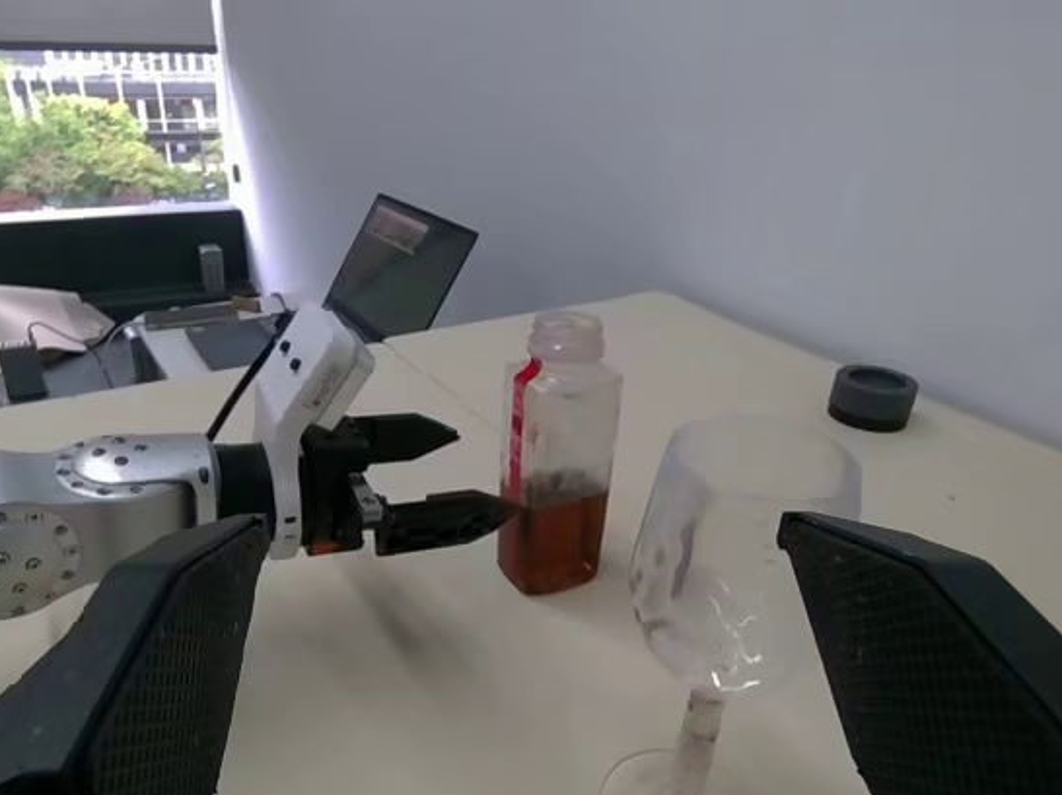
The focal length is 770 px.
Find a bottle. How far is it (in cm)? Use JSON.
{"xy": [563, 397], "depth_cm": 37.2}
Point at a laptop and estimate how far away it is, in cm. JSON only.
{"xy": [407, 253], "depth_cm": 98.0}
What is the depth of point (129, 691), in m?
0.06
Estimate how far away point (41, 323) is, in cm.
148.2
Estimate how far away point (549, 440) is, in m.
0.38
